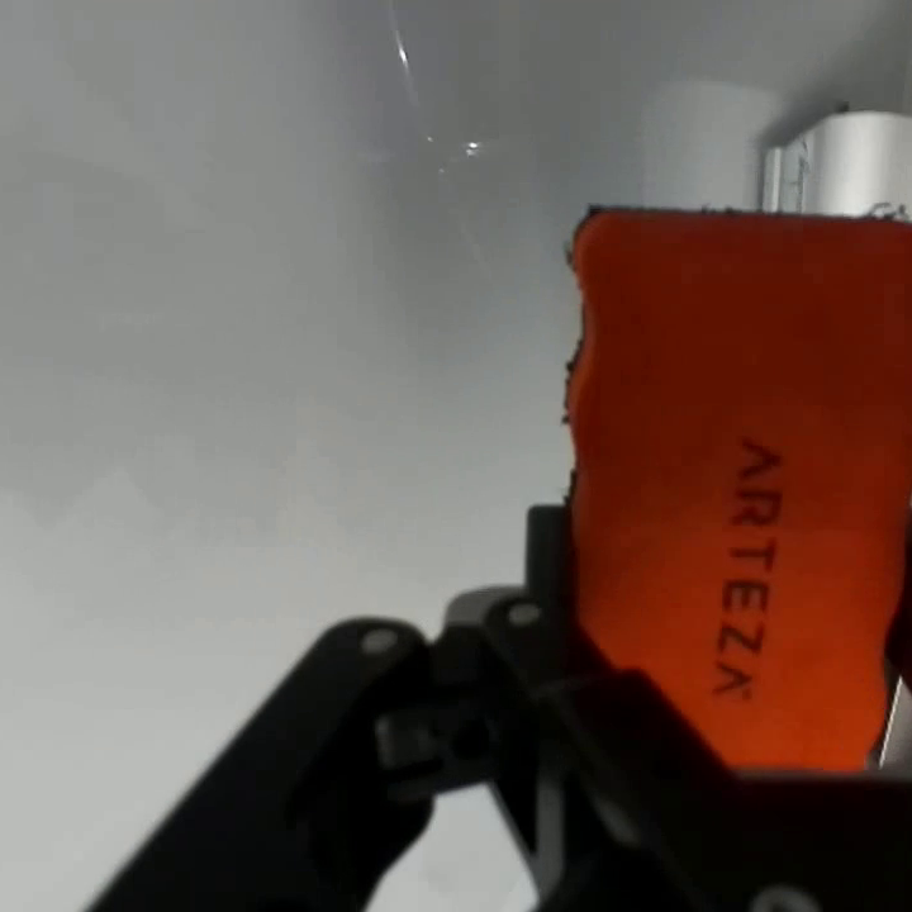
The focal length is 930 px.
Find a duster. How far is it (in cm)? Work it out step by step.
Location: (761, 380)
Edges: (575, 484), (911, 497)
Apparent span = √((911 - 575)² + (497 - 484)²) = 336 px
Actual span ≈ 5.1 cm
Depth = focal length × actual span / apparent span = 930 × 5.1 / 336 = 14.1 cm
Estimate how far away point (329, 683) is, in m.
0.11
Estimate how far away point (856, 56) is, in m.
0.31
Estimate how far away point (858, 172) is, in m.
0.28
